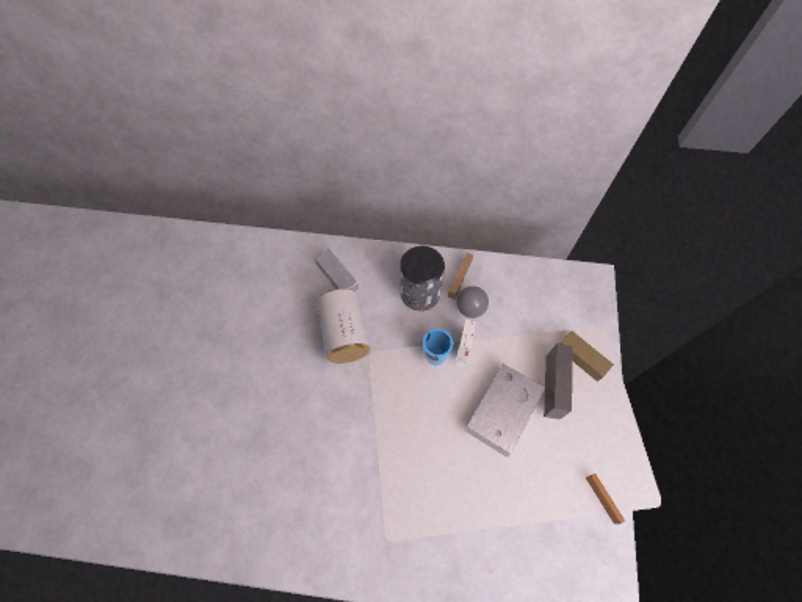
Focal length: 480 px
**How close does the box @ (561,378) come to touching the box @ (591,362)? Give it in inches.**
about 0.4 inches

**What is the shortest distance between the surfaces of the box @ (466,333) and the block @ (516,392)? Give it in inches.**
about 2.1 inches

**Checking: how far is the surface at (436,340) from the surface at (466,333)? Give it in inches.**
about 2.7 inches

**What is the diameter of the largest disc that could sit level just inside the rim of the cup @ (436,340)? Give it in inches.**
about 1.6 inches

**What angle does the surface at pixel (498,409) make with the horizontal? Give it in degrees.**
about 0°

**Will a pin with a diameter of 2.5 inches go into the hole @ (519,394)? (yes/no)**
no

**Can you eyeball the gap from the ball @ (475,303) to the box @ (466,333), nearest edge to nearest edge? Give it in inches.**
about 1.1 inches

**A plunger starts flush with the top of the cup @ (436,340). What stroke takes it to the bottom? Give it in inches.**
about 2.4 inches

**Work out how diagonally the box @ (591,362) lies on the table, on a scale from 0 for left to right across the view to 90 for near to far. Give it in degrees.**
about 45°

